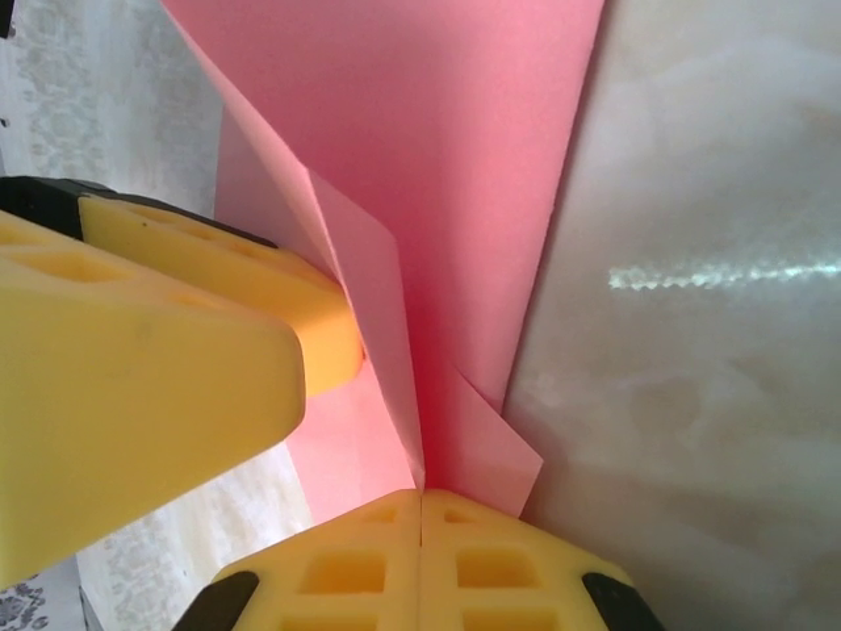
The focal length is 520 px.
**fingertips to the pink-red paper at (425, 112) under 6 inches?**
yes

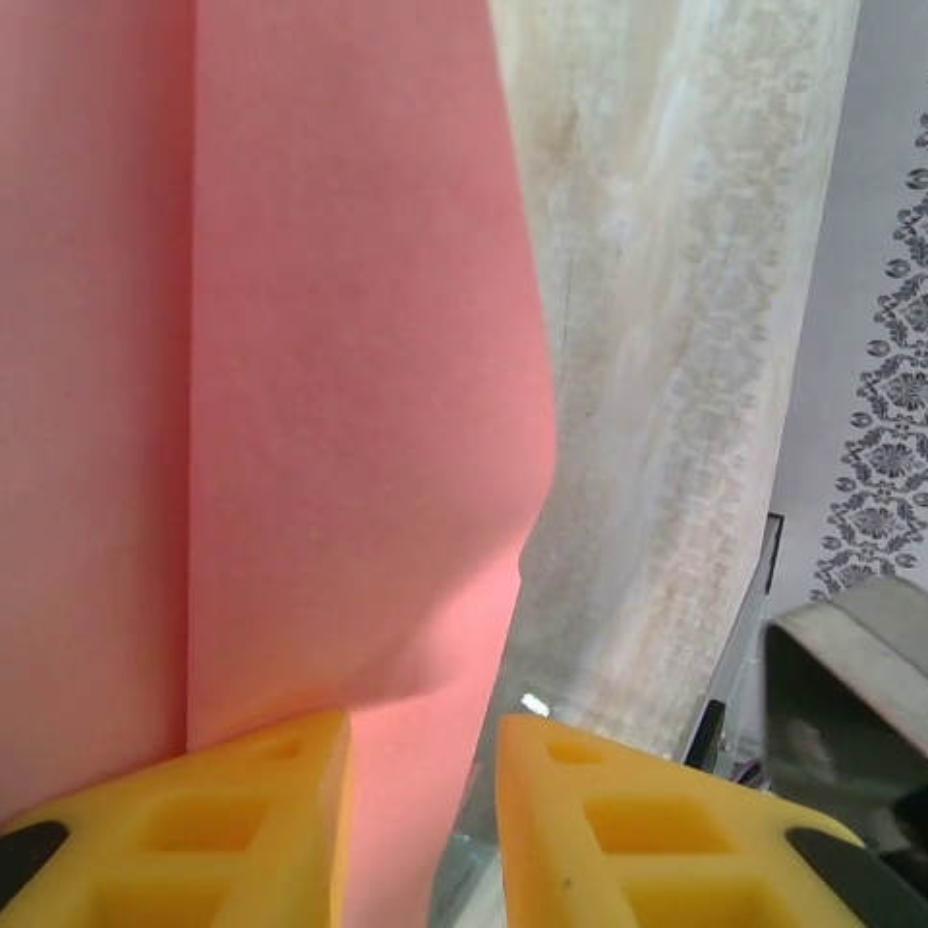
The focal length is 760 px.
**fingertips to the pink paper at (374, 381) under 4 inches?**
yes

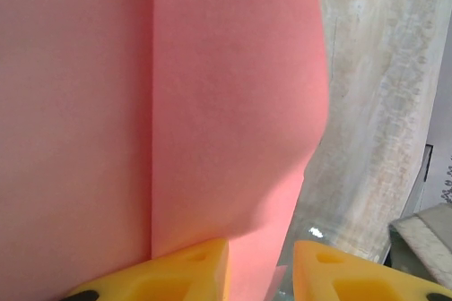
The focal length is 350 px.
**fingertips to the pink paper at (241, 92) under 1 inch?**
no

